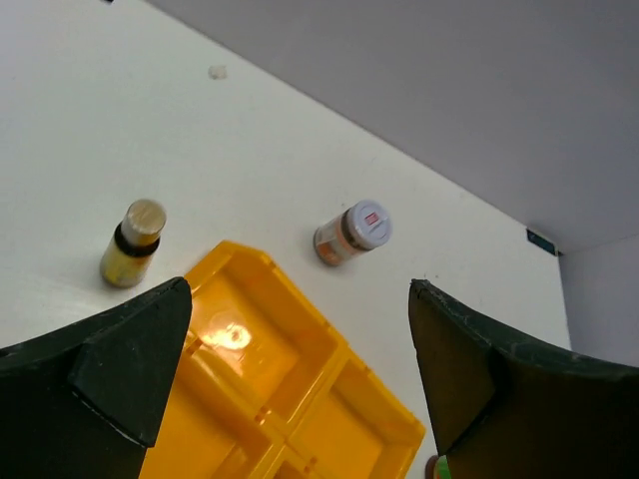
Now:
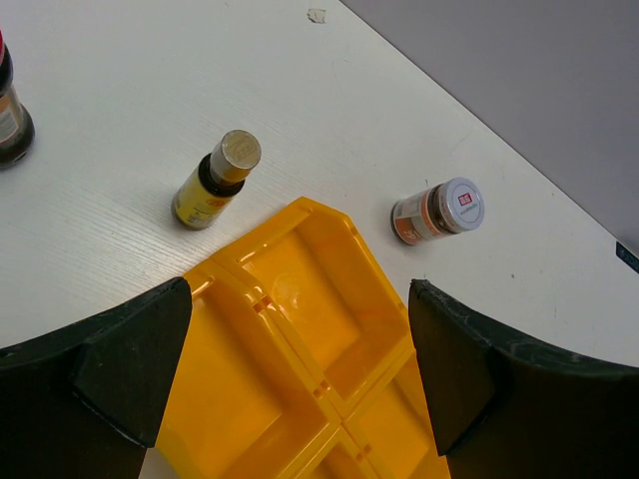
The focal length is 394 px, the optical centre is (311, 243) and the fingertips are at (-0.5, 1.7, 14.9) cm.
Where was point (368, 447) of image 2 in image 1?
[314, 459]
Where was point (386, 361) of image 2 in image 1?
[321, 377]
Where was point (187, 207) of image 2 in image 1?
[112, 269]
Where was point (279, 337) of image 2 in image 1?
[213, 374]
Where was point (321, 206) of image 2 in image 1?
[241, 247]
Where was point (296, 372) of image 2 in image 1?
[234, 403]
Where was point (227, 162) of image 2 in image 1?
[136, 229]
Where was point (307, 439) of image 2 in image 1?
[254, 463]
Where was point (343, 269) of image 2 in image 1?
[272, 300]
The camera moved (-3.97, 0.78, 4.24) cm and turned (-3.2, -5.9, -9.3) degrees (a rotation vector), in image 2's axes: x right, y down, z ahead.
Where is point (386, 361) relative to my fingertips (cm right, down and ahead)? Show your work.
Match in image 1: (321, 377)
Lens distortion: small
Without the rotation = (321, 377) rotated by (3.2, 5.9, 9.3) degrees = (341, 357)
Shift in x = 341 - 386 = -45 px
Pixels from centre = 341 - 311 = 30 px
Depth = (focal length * move right - pixels from centre * move ahead) / shift = (394 * (-3.97) - 30 * 4.24) / (-45) = (-1564.18 - 127.2) / (-45) = -1691.38 / (-45) = 37.6 cm
Right of the camera = (x - centre x) * depth / focal length = (386 - 311) * 37.6 / 394 = 7.2 cm
Down from the camera = (y - centre y) * depth / focal length = (361 - 243) * 37.6 / 394 = 11.3 cm
Offset = (right, down, depth) - fingertips = (7.2, 11.3, 37.6) - (-0.5, 1.7, 14.9) = (7.7, 9.6, 22.7) cm
Between the fingers? no
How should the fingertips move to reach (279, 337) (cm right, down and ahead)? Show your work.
Match in image 1: (213, 374)
Lens distortion: small
Without the rotation = (213, 374) rotated by (3.2, 5.9, 9.3) degrees = (239, 334)
Shift in x = 239 - 279 = -40 px
Pixels from centre = 239 - 311 = -72 px
Depth = (focal length * move right - pixels from centre * move ahead) / shift = (394 * (-3.97) - (-72) * 4.24) / (-40) = (-1564.18 - (-305.28)) / (-40) = -1258.9 / (-40) = 31.5 cm
Right of the camera = (x - centre x) * depth / focal length = (279 - 311) * 31.5 / 394 = -2.6 cm
Down from the camera = (y - centre y) * depth / focal length = (337 - 243) * 31.5 / 394 = 7.5 cm
Offset = (right, down, depth) - fingertips = (-2.6, 7.5, 31.5) - (-0.5, 1.7, 14.9) = (-2.1, 5.8, 16.6) cm
Between the fingers? no
